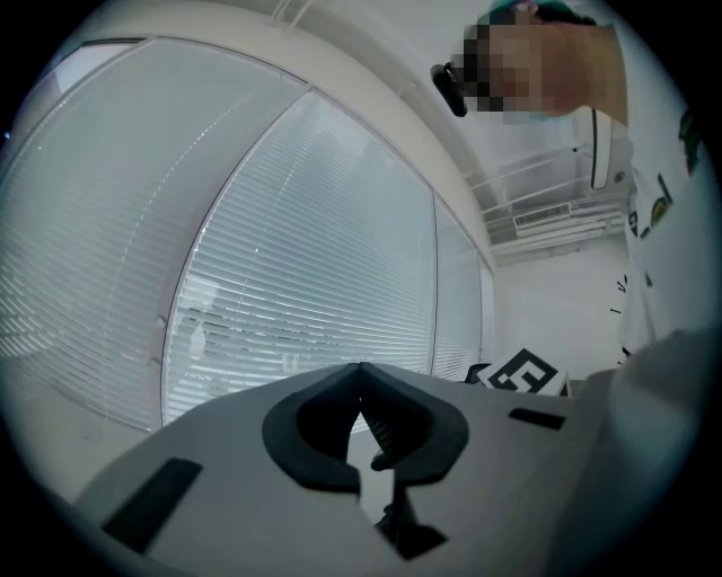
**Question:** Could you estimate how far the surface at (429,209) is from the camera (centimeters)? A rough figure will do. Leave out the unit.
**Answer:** 111

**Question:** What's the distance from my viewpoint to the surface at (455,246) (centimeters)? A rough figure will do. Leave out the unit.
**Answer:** 131

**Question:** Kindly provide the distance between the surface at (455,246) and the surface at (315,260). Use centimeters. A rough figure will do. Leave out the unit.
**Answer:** 125

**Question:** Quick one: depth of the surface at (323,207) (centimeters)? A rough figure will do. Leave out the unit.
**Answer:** 58

